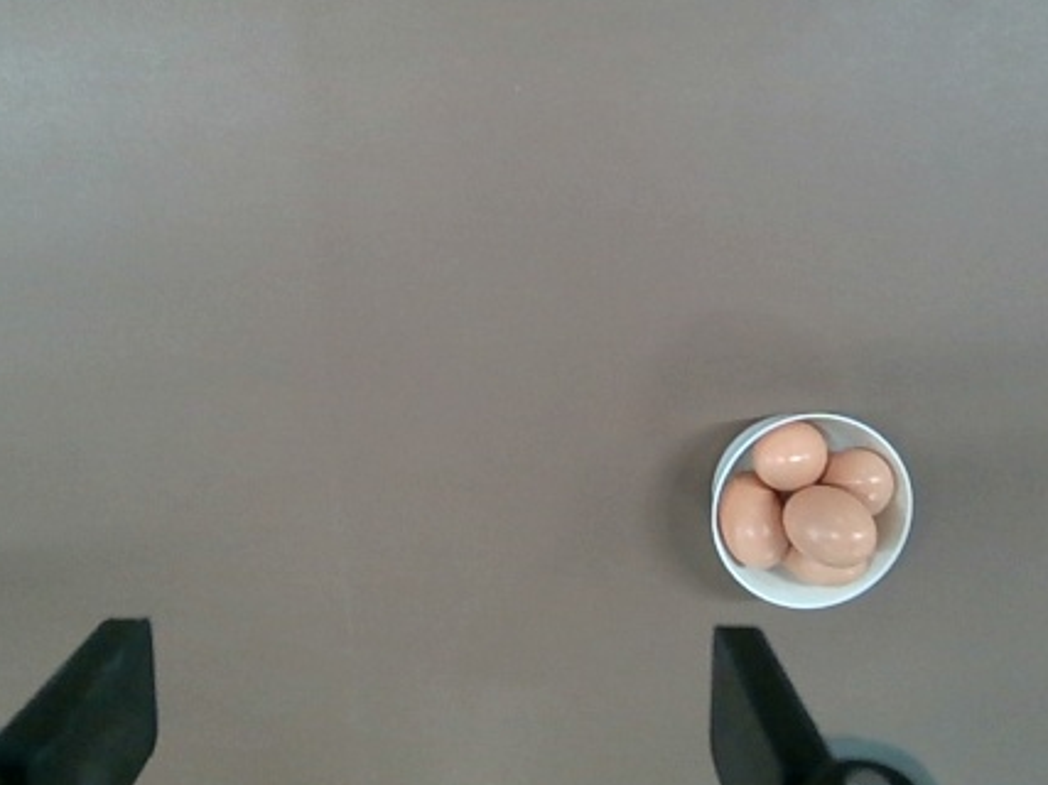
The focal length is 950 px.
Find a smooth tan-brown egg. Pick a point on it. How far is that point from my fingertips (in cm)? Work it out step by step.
Where the fingertips would meet: at (441, 646), depth ≈ 16.4 cm
Smooth tan-brown egg: at (828, 523), depth ≈ 52.7 cm
Forward = object depth − fingertip depth = 52.7 − 16.4 = 36.3 cm
Right of the fingertips ≈ 19.1 cm
Down from the fingertips ≈ 6.4 cm
Total distance = √(forward² + right² + down²) = √(36.3² + 19.1² + 6.4²) = 41.5 cm
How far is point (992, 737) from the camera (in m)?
0.62
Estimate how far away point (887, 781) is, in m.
0.10
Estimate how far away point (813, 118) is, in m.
0.56
